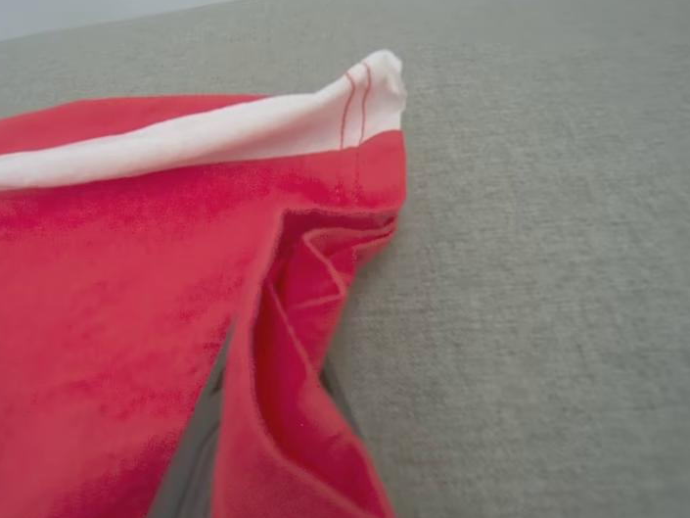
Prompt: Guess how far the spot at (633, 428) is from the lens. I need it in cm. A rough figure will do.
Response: about 10 centimetres

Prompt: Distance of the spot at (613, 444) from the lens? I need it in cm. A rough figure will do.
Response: about 9 centimetres

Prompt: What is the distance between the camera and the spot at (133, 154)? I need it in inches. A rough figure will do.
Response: about 5 inches

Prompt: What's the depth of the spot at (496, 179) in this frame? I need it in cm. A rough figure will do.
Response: about 14 centimetres

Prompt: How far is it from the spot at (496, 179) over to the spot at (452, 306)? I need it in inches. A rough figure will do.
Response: about 2 inches

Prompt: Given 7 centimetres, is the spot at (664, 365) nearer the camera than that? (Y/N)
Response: N

